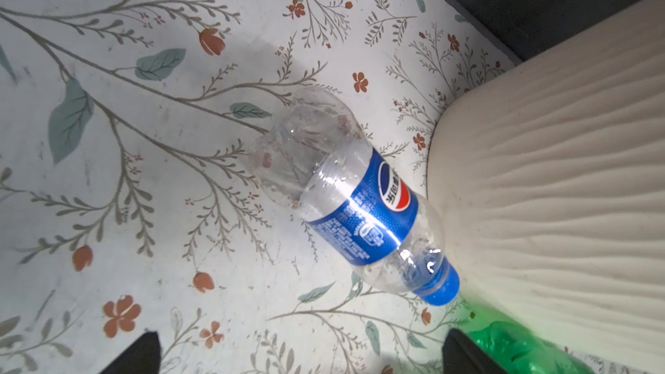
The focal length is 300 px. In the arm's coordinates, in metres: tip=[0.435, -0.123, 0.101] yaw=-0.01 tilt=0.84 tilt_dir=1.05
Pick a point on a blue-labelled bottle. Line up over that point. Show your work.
Blue-labelled bottle: at (319, 168)
Going straight down, the gripper lands at: (224, 310)
Gap right in the picture ~ 0.030 m
Gap up in the picture ~ 0.067 m
Picture right, in the arm's axes = (cos(yaw), sin(yaw)) = (cos(-0.01), sin(-0.01)) = (1.000, -0.010)
Picture up, in the arm's axes = (-sin(yaw), cos(yaw)) = (0.010, 1.000)
Move = gap right * picture right + gap up * picture up = 0.030 * (1.000, -0.010) + 0.067 * (0.010, 1.000) = (0.031, 0.067) m
Goal = tip + move = (0.435, -0.123) + (0.031, 0.067) = (0.466, -0.056) m
Distance to move = sqrt(0.031**2 + 0.067**2) = 0.074 m
Lined up already (within 0.02 m)? 0.074 >= 0.02, so no
